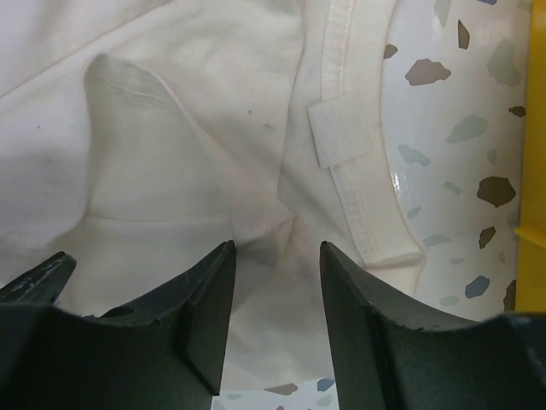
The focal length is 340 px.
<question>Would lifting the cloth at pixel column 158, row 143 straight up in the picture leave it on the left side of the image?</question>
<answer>yes</answer>
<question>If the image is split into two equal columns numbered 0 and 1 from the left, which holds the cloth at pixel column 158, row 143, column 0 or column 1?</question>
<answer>column 0</answer>
